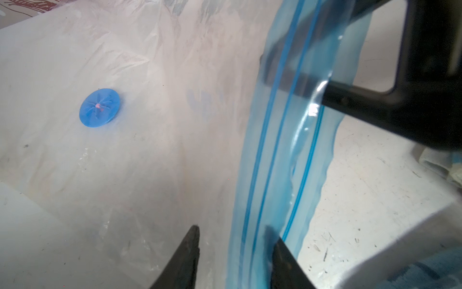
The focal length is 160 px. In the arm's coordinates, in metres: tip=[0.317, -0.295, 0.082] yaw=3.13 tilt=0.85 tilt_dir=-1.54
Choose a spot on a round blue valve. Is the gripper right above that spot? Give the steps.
Round blue valve: at (101, 103)
Spot straight below the gripper: (234, 224)
Gap right in the picture ≈ -0.179 m
Gap up in the picture ≈ 0.140 m
Picture right, in the arm's axes = (cos(yaw), sin(yaw)) = (cos(3.13), sin(3.13)) = (-1.000, 0.012)
Picture up, in the arm's axes = (-sin(yaw), cos(yaw)) = (-0.012, -1.000)
Move = gap right × picture right + gap up × picture up = -0.179 × (-1.000, 0.012) + 0.140 × (-0.012, -1.000) = (0.177, -0.142) m
Goal = tip + move = (0.317, -0.295) + (0.177, -0.142) = (0.494, -0.437) m
Distance to move = √(0.177² + (-0.142)²) = 0.227 m
Lined up (within 0.02 m)? 0.227 ≥ 0.02, so no
